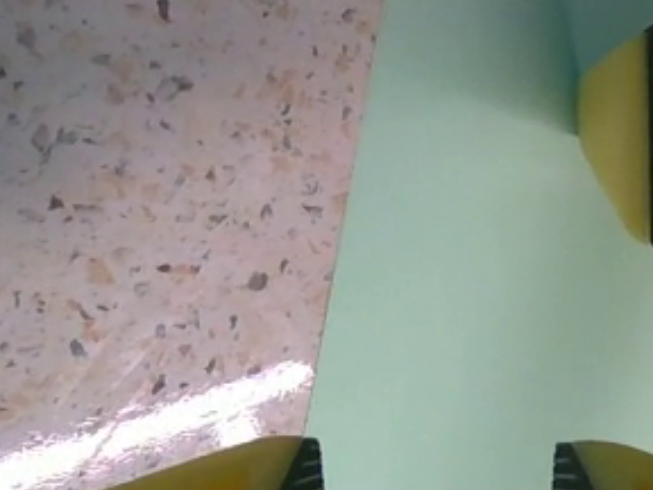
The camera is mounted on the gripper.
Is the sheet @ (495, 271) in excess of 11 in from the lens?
No.
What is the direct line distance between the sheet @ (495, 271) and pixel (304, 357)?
Roughly 4.7 cm.
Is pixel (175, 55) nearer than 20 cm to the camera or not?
Yes.
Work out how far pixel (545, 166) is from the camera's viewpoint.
Roughly 18.6 cm.
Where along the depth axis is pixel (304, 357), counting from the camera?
Roughly 16.4 cm.
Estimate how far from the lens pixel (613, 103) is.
Roughly 15.0 cm.
